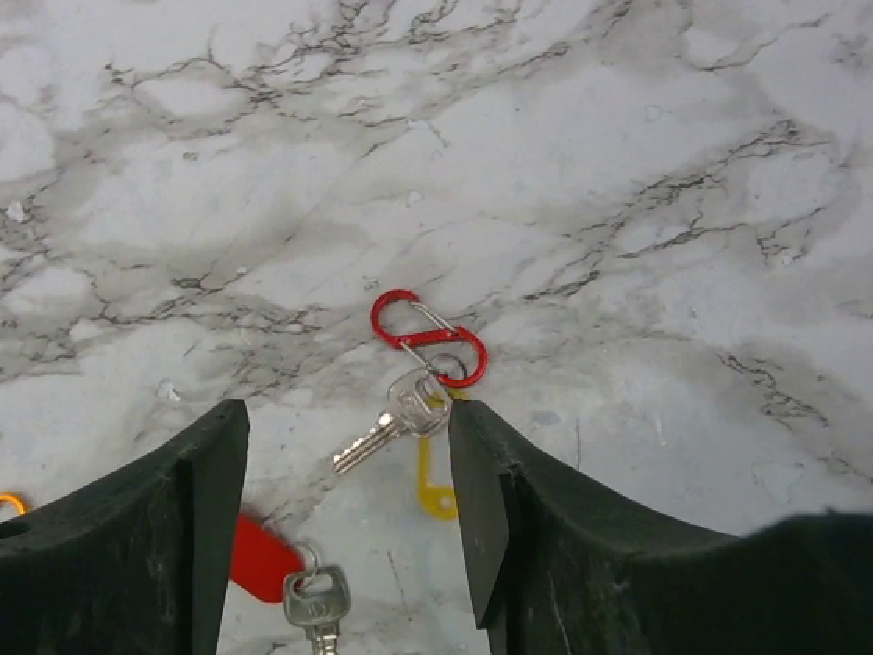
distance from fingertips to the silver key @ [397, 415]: 9.4 centimeters
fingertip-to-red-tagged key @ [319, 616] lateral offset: left 1.5 centimeters
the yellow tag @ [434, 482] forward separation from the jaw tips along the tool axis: 2.5 centimeters
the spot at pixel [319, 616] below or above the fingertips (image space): below
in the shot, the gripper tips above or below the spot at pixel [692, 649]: above
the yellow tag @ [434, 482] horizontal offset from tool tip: right 3.0 centimeters
